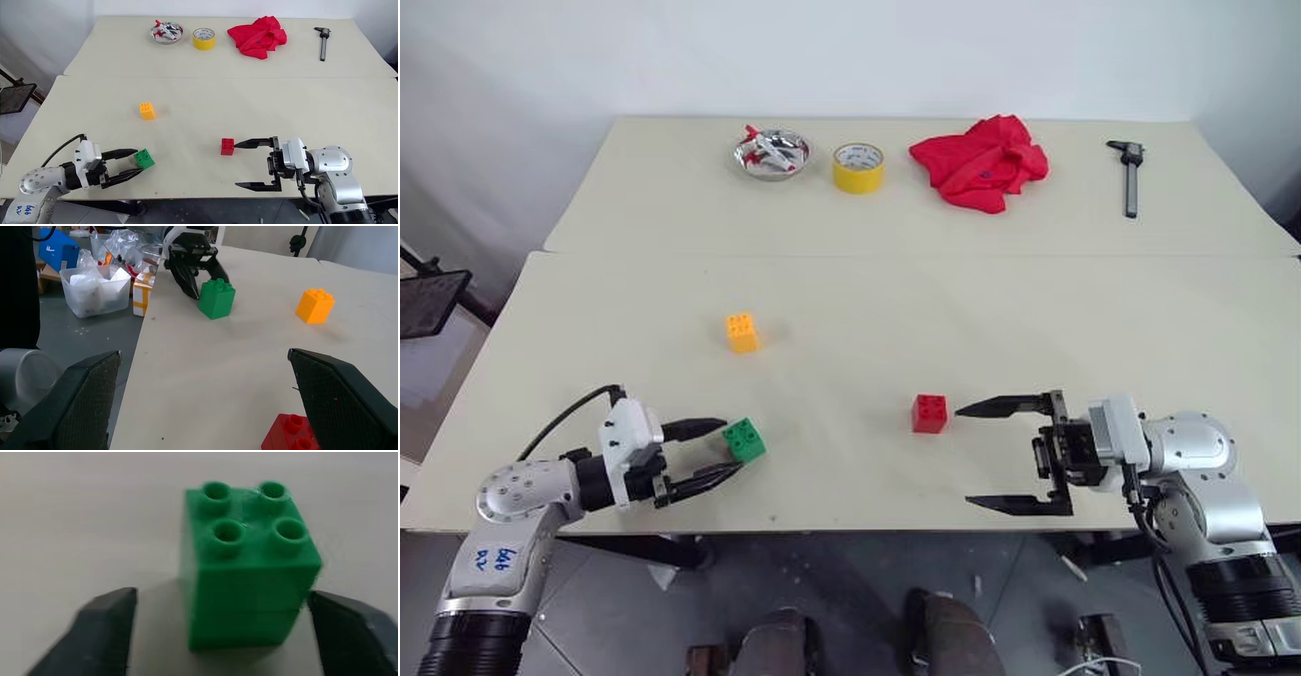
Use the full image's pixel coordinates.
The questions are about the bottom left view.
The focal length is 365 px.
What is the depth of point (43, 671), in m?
0.07
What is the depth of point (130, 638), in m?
0.10
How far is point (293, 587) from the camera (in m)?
0.09
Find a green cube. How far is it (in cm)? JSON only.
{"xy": [249, 567], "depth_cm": 8.6}
